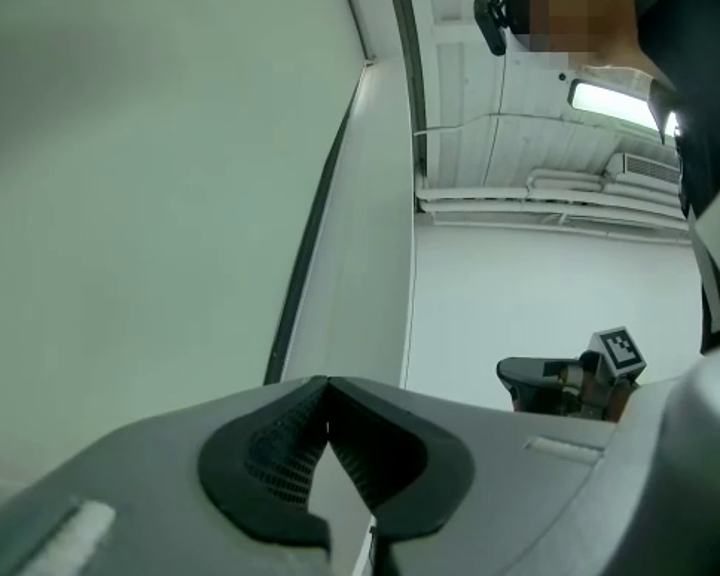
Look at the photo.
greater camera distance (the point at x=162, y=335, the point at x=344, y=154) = The point at x=344, y=154.
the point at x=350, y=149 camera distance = 63 cm.
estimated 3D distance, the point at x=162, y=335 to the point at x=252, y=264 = 18 cm.
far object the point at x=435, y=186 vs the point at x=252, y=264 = The point at x=435, y=186.
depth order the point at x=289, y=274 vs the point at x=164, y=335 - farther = The point at x=289, y=274.
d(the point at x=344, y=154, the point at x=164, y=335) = 67 cm.
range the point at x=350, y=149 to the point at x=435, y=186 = 149 cm.
